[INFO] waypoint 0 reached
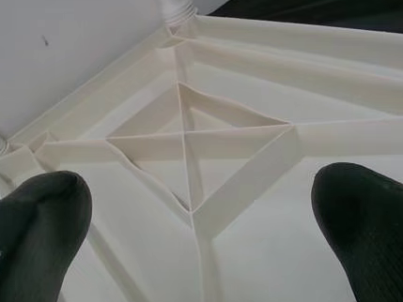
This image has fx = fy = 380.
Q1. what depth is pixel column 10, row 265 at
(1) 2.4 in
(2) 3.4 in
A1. 1

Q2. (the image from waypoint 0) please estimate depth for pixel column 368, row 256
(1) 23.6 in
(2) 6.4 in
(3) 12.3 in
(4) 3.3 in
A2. 4

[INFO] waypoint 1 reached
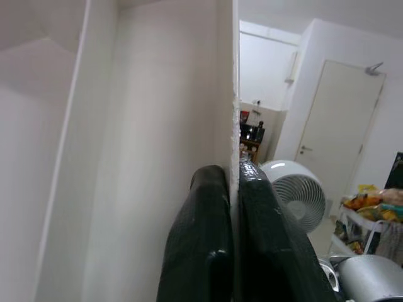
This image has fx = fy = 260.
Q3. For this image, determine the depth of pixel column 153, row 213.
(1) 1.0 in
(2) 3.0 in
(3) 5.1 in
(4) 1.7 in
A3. 3

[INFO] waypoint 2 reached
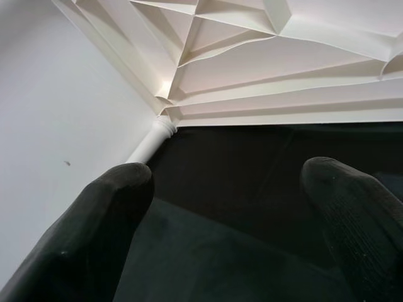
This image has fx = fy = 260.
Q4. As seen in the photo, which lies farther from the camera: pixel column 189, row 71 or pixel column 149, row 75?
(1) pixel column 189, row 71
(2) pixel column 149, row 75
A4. 2

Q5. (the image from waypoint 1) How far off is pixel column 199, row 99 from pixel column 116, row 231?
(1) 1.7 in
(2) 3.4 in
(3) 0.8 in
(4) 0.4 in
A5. 2

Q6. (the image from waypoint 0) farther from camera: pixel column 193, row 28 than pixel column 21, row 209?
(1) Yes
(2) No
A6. 1

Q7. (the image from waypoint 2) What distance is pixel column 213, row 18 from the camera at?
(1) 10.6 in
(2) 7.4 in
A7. 1

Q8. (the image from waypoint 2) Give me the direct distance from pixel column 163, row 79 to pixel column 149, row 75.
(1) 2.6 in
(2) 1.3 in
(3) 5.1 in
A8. 2

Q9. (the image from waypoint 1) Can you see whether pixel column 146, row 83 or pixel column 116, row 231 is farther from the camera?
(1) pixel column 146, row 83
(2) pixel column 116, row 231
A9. 1

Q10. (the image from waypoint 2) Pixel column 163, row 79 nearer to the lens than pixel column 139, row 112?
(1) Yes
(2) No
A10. 1

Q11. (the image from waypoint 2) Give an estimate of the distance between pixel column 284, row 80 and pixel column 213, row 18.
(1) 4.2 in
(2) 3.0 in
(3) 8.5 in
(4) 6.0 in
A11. 1

